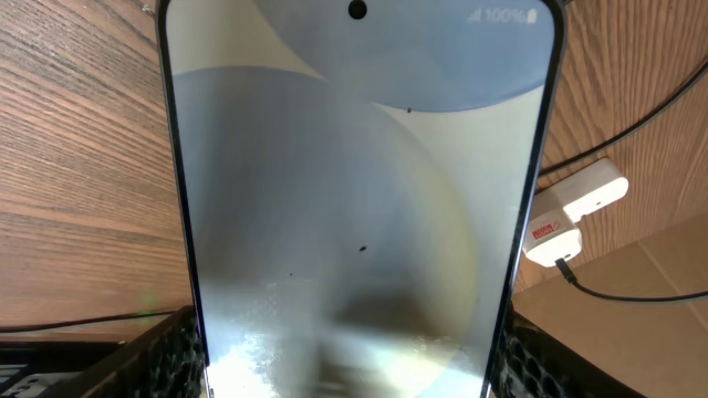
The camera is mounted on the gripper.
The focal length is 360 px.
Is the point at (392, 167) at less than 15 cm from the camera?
yes
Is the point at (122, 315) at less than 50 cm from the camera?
yes
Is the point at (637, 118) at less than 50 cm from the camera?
yes
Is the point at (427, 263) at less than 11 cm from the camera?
yes
